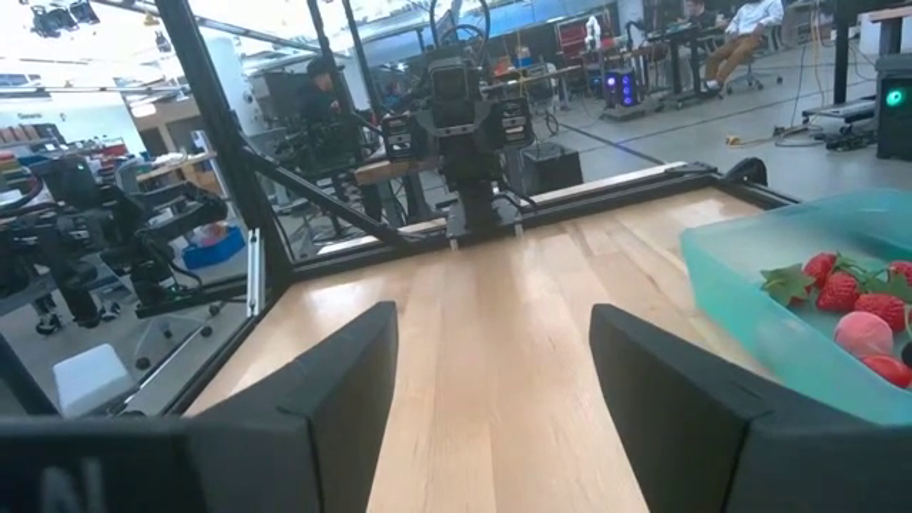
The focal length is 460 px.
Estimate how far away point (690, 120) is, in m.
4.555
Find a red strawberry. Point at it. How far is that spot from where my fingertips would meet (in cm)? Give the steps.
Where the fingertips would meet: pixel (502, 337), depth ≈ 10.9 cm
Red strawberry: pixel (837, 297), depth ≈ 36.6 cm
Forward = object depth − fingertip depth = 36.6 − 10.9 = 25.7 cm
Right of the fingertips ≈ 29.3 cm
Down from the fingertips ≈ 1.2 cm
Total distance = √(forward² + right² + down²) = √(25.7² + 29.3² + 1.2²) = 39.0 cm
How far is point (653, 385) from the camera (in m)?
0.079
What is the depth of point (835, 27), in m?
3.540
